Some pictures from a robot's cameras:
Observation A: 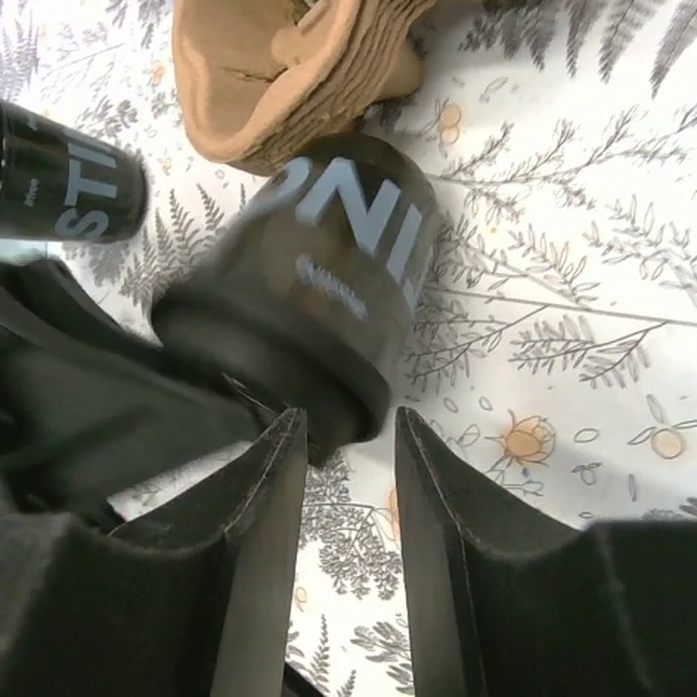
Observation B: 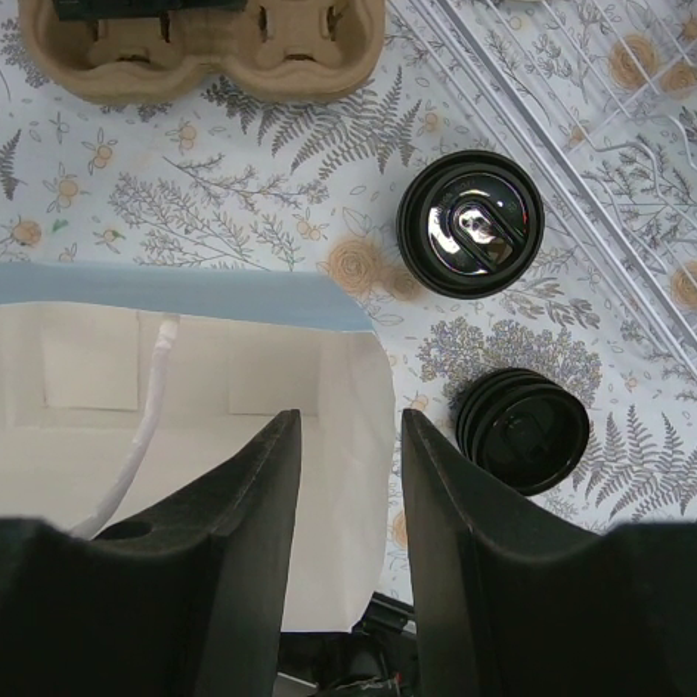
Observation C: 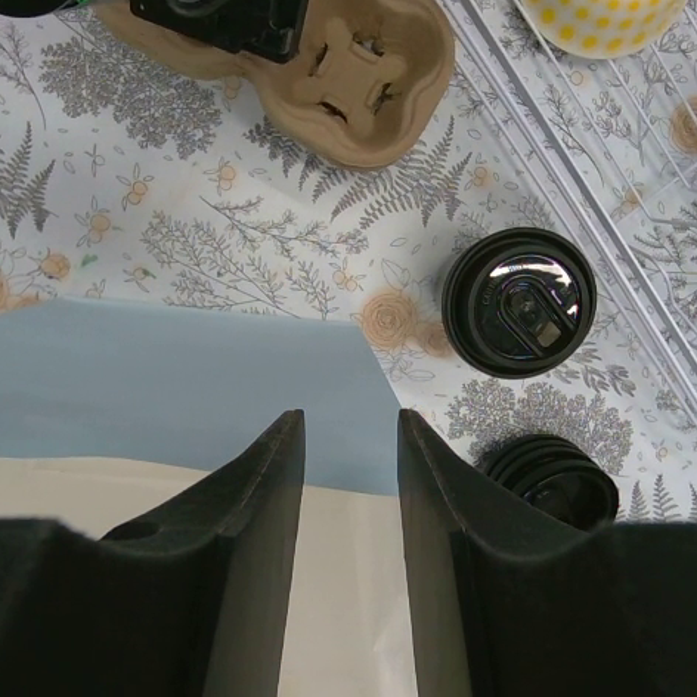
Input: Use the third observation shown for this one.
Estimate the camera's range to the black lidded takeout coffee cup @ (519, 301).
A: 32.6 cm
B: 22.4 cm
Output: A
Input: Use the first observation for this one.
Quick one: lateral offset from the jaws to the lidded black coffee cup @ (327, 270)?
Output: left by 0.7 cm
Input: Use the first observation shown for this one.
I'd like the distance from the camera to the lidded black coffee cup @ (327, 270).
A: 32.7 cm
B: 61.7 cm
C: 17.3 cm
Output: C
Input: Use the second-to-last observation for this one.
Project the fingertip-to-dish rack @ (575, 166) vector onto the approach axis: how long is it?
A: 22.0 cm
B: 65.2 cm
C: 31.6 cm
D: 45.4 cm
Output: C
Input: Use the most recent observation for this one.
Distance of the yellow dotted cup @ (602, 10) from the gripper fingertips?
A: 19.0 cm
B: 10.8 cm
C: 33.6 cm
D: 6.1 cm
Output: C
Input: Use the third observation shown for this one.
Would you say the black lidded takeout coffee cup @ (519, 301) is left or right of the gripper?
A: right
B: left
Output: A
